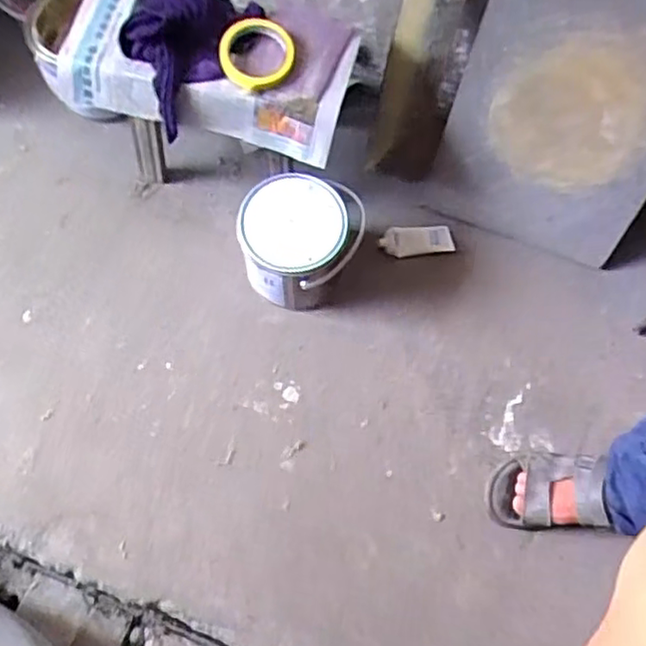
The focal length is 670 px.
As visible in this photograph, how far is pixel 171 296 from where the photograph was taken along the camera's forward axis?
3.578 feet

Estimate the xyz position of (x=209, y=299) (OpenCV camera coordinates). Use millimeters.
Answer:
(-186, -38, 1089)

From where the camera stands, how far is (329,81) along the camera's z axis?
860 millimetres

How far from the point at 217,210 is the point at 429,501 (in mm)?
572

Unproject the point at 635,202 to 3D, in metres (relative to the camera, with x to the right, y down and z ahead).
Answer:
(0.470, -0.182, 1.008)

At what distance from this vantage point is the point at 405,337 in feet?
3.478

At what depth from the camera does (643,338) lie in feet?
3.489

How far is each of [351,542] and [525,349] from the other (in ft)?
1.332

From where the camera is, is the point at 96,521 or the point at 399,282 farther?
the point at 399,282

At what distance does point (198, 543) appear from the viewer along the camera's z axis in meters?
0.956

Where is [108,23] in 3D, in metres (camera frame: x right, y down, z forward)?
(-0.291, -0.405, 0.903)

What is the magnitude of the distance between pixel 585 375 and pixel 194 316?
0.628m

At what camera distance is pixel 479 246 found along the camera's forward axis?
3.564ft

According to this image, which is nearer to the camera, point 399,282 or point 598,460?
point 598,460

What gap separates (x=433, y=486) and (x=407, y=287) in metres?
0.325

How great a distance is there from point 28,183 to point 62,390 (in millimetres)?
370

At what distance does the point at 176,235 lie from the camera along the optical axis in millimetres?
1094

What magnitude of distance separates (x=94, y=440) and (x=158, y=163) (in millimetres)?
451

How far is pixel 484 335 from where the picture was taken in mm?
1069

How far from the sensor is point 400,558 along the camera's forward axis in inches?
37.99

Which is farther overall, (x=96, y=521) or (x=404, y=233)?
(x=404, y=233)
